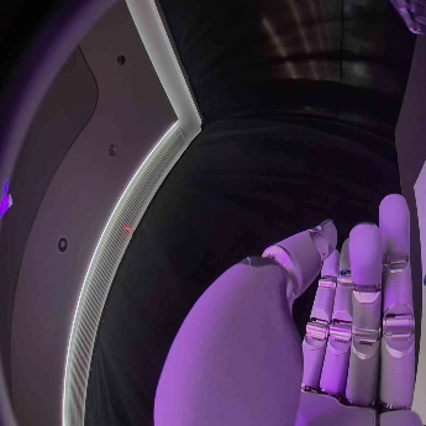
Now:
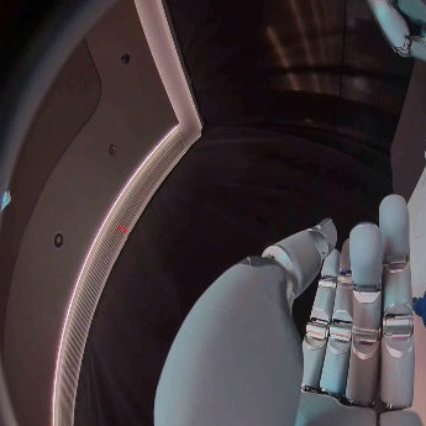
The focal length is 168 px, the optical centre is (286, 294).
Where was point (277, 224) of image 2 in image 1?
[282, 212]
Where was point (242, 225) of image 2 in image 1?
[247, 215]
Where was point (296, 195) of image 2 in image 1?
[301, 183]
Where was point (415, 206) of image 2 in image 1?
[423, 186]
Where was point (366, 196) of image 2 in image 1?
[370, 180]
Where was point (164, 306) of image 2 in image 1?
[171, 302]
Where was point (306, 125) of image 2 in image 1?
[307, 113]
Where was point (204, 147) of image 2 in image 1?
[204, 141]
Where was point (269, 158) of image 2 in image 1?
[271, 148]
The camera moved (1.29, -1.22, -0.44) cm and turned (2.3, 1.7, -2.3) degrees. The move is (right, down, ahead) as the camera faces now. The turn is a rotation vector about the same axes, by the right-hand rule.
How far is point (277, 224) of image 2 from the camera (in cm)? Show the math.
In image 1: (282, 212)
Lens distortion: too large to triangulate
Depth by eye ~ 72.3 cm
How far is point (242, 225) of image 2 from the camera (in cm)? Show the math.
In image 1: (247, 215)
Lens distortion: too large to triangulate
Depth by eye ~ 73.9 cm
